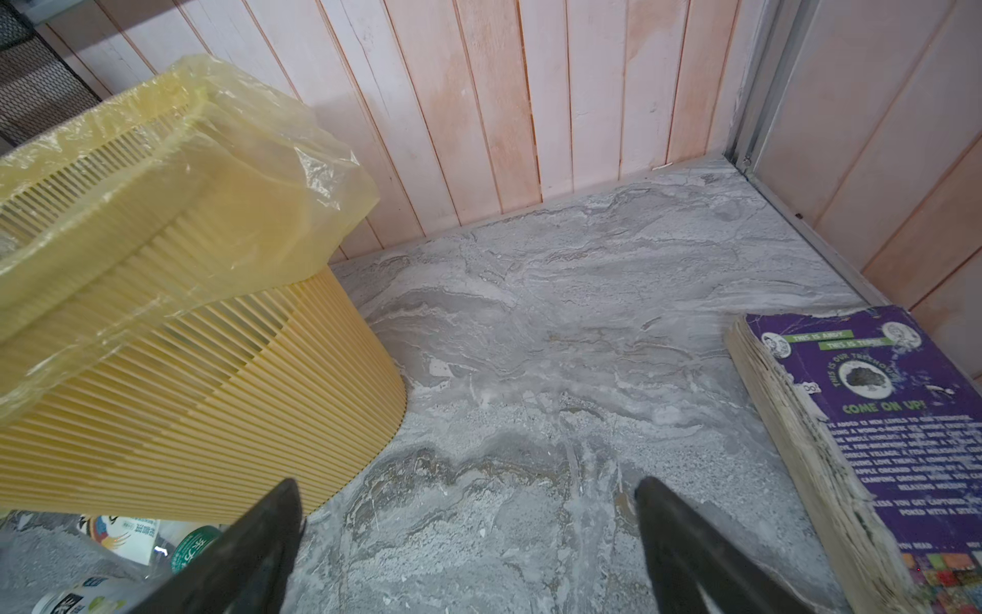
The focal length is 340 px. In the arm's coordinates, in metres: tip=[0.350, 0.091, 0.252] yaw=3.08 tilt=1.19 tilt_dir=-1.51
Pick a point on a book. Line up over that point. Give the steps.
Book: at (867, 406)
Going straight down, the gripper lands at: (554, 569)
Error right in the picture ≈ 0.244 m
Error up in the picture ≈ 0.082 m
Picture right, in the arm's axes = (cos(yaw), sin(yaw)) = (cos(3.08), sin(3.08)) = (-0.998, 0.062)
Picture up, in the arm's axes = (-sin(yaw), cos(yaw)) = (-0.062, -0.998)
Move = error right × picture right + error up × picture up = 0.244 × (-0.998, 0.062) + 0.082 × (-0.062, -0.998) = (-0.249, -0.067) m
New position = tip + move = (0.350, 0.091) + (-0.249, -0.067) = (0.101, 0.024) m
Length of the move = √((-0.249)² + (-0.067)²) = 0.258 m
Lined up before the move (within 0.02 m)? 0.258 ≥ 0.02, so no
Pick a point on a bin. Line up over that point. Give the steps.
Bin: at (199, 374)
Going straight down, the gripper lands at: (554, 569)
Error right in the picture ≈ -0.160 m
Error up in the picture ≈ 0.074 m
Picture right, in the arm's axes = (cos(yaw), sin(yaw)) = (cos(3.08), sin(3.08)) = (-0.998, 0.062)
Picture up, in the arm's axes = (-sin(yaw), cos(yaw)) = (-0.062, -0.998)
Move = error right × picture right + error up × picture up = -0.160 × (-0.998, 0.062) + 0.074 × (-0.062, -0.998) = (0.155, -0.084) m
New position = tip + move = (0.350, 0.091) + (0.155, -0.084) = (0.505, 0.007) m
Length of the move = √(0.155² + (-0.084)²) = 0.176 m
Lined up before the move (within 0.02 m)? 0.176 ≥ 0.02, so no
